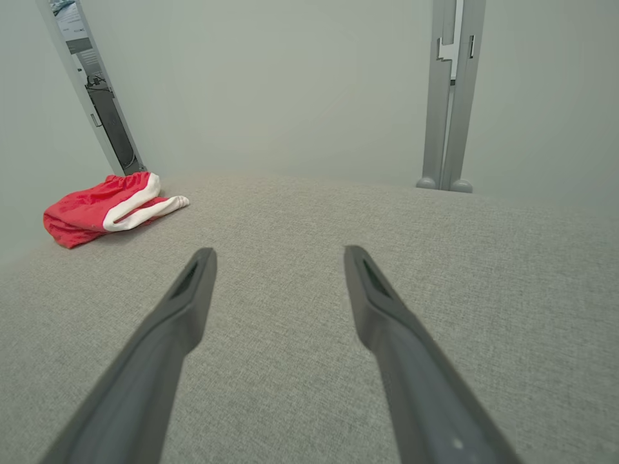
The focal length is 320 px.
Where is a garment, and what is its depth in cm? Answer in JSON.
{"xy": [110, 207], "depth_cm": 41.1}
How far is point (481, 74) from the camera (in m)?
0.533
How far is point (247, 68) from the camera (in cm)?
76.0
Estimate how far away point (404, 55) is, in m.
0.579
